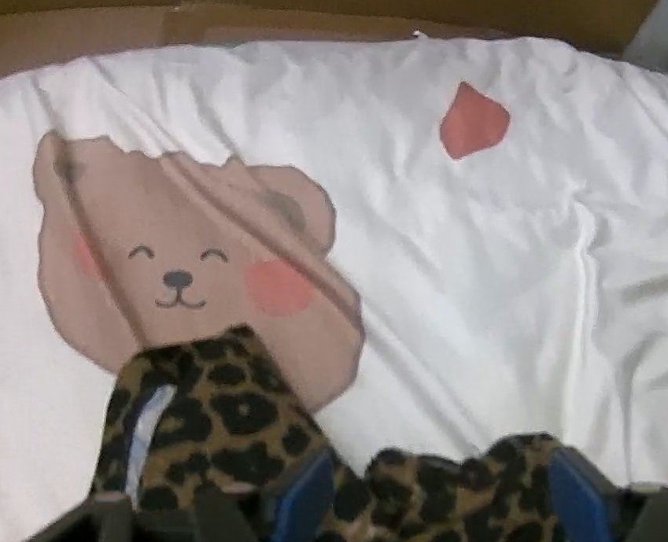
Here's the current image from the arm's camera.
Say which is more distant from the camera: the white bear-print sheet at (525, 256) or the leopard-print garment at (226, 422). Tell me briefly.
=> The white bear-print sheet is farther.
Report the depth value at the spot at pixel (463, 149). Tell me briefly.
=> Looks like 0.390 meters.
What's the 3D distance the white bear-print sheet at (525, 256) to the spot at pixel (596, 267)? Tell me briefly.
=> 0.048 meters
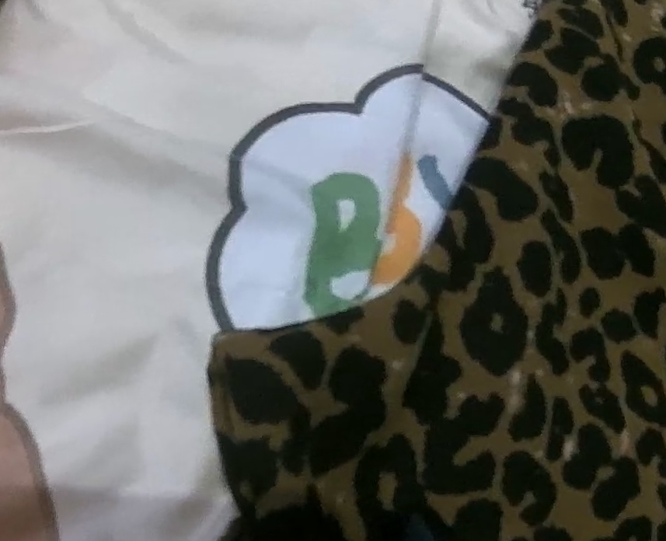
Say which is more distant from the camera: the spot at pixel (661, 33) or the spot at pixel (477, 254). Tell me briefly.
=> The spot at pixel (661, 33) is farther.
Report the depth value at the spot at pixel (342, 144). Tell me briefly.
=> Looks like 0.266 meters.
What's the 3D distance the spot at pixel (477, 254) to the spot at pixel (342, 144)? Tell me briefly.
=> 0.080 meters
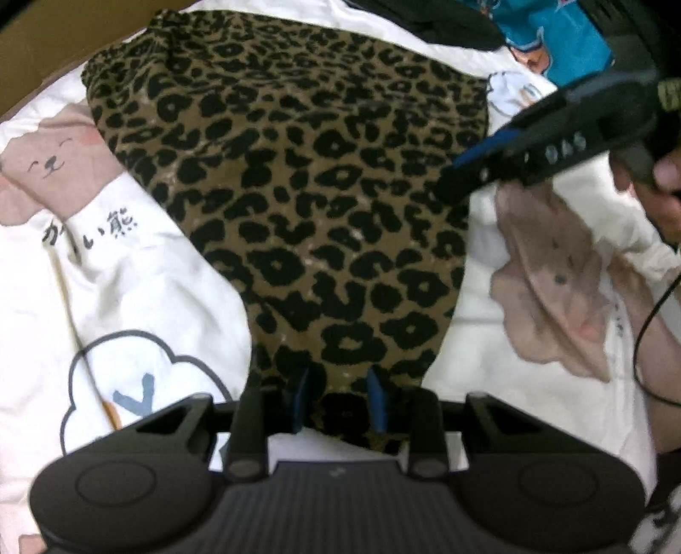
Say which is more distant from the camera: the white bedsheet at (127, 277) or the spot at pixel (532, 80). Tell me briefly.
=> The spot at pixel (532, 80) is farther.
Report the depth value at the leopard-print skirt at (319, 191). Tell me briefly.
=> Looks like 0.176 meters.
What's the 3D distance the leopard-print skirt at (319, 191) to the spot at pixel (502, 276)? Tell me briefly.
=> 0.130 meters
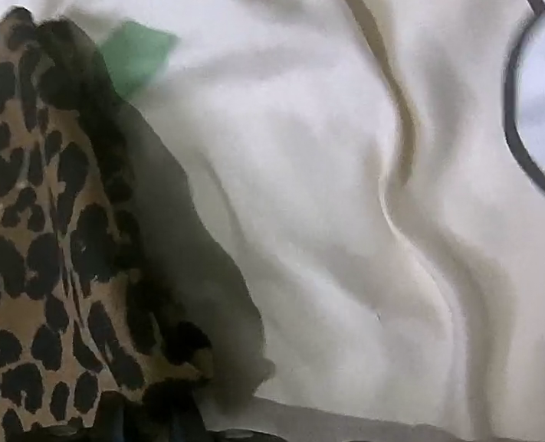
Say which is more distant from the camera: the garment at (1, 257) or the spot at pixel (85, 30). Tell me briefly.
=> The spot at pixel (85, 30) is farther.
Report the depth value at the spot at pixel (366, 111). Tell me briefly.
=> Looks like 0.152 meters.
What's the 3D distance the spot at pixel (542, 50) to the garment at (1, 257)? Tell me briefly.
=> 0.170 meters
